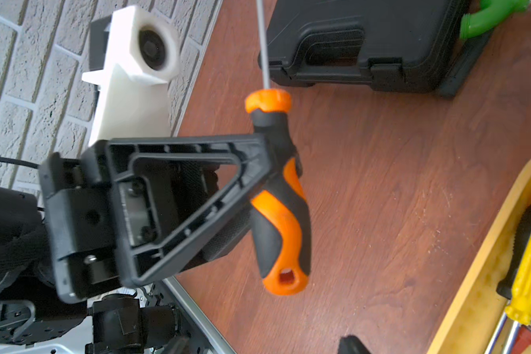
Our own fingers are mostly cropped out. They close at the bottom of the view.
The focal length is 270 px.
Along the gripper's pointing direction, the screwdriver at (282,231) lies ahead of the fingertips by three centimetres.
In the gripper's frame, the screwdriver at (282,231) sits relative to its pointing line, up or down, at three centimetres up.
